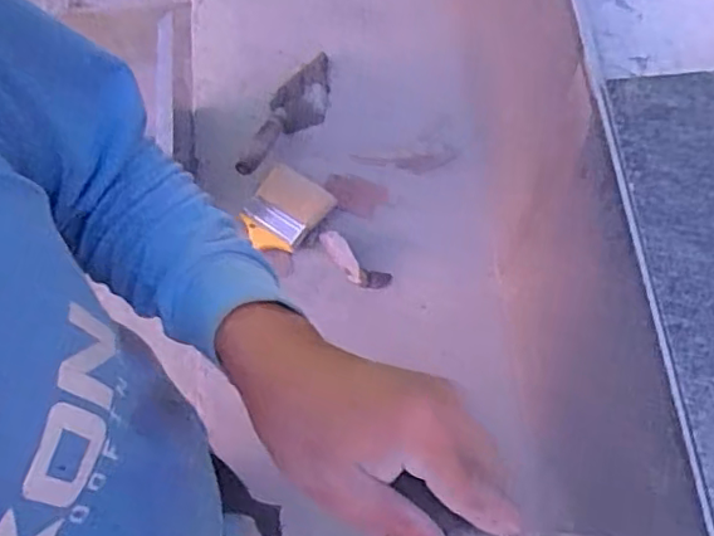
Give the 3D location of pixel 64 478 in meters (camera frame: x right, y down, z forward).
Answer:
(-0.117, 0.085, 0.282)

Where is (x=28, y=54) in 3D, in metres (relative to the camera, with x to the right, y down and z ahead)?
(-0.151, -0.098, 0.321)

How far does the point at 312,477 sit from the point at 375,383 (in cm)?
4.8

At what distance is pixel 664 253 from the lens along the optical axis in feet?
1.55

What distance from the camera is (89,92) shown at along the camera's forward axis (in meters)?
0.37

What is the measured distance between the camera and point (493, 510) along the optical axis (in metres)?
0.29

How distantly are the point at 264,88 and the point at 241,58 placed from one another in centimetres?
7.4

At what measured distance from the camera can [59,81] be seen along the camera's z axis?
0.35m

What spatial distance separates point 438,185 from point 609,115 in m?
0.47

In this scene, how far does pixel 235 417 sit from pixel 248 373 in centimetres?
56.9

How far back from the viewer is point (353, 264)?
0.94 meters

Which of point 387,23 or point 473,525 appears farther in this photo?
point 387,23

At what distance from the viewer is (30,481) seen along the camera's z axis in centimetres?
26.7

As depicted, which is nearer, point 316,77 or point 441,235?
point 441,235

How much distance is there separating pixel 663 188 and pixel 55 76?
39.3 centimetres

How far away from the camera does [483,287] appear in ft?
3.02

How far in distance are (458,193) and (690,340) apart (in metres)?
0.54

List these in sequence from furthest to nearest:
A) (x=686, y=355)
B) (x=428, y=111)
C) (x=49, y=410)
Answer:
(x=428, y=111)
(x=686, y=355)
(x=49, y=410)

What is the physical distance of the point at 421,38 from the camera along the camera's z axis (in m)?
1.05

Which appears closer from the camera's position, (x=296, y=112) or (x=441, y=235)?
(x=441, y=235)

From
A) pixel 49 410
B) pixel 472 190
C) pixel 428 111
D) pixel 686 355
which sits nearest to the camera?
pixel 49 410

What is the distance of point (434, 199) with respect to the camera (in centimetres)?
97.5

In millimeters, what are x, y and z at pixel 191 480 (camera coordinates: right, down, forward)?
(-92, 118, 392)
